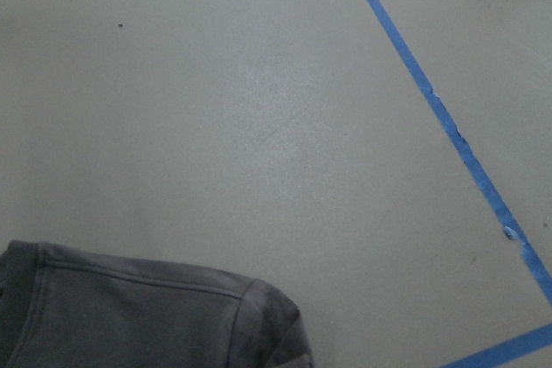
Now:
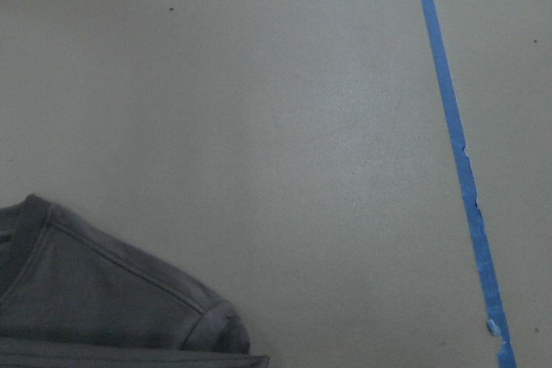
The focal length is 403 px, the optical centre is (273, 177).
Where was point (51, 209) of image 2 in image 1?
[40, 249]
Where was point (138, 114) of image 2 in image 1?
[111, 130]
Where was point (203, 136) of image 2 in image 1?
[186, 136]
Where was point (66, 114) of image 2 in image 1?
[32, 149]
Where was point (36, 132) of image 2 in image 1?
[1, 174]
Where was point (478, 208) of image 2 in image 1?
[461, 137]
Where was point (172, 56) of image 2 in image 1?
[130, 69]
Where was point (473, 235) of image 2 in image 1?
[465, 160]
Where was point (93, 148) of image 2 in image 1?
[72, 174]
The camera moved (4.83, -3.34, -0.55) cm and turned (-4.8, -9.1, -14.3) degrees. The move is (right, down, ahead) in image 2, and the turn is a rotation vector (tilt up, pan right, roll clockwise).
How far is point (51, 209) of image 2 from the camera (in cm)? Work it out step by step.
Same point in image 1: (40, 249)
Lens distortion: small
Without the rotation = (40, 249) rotated by (4.8, 9.1, 14.3) degrees = (114, 164)
Shift in x = 114 - 51 = 63 px
Pixels from centre = 114 - 273 = -159 px
Depth = (focal length · move right - pixels from centre · move ahead) / shift = (403 · 4.83 - (-159) · (-0.55)) / 63 = (1946.49 - 87.45) / 63 = 1859.04 / 63 = 29.5 cm
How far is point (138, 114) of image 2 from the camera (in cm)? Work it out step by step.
Same point in image 1: (111, 130)
Lens distortion: small
Without the rotation = (111, 130) rotated by (4.8, 9.1, 14.3) degrees = (199, 69)
Shift in x = 199 - 138 = 61 px
Pixels from centre = 199 - 273 = -74 px
Depth = (focal length · move right - pixels from centre · move ahead) / shift = (403 · 4.83 - (-74) · (-0.55)) / 61 = (1946.49 - 40.7) / 61 = 1905.79 / 61 = 31.2 cm
